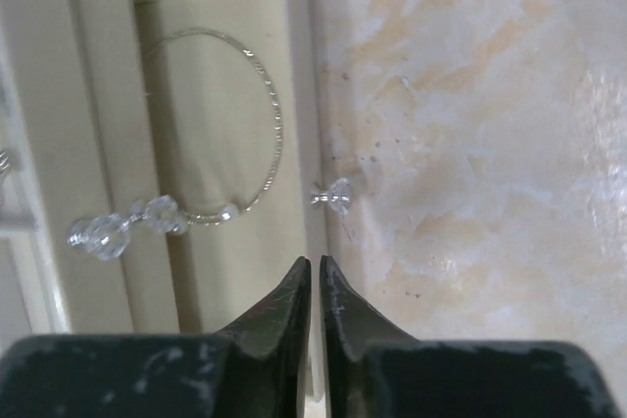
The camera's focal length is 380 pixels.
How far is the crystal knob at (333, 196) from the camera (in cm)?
21.3
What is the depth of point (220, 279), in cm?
24.5
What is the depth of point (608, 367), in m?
0.17
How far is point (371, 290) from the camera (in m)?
0.21
